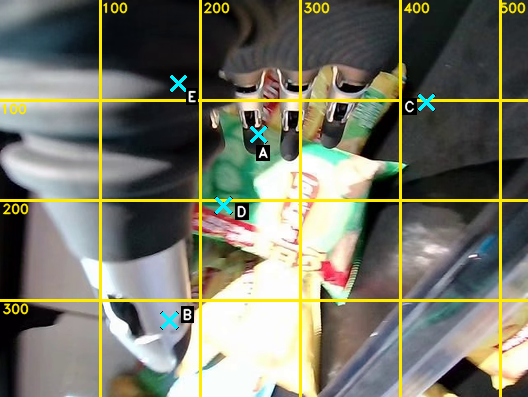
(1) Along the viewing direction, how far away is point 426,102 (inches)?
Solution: about 9.5 inches
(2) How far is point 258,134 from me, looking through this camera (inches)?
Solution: about 6.3 inches
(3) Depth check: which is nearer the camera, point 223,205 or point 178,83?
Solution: point 178,83
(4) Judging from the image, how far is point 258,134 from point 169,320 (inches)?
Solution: about 4.7 inches
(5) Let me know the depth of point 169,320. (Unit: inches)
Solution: about 3.0 inches
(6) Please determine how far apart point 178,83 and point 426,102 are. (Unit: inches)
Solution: about 10.7 inches
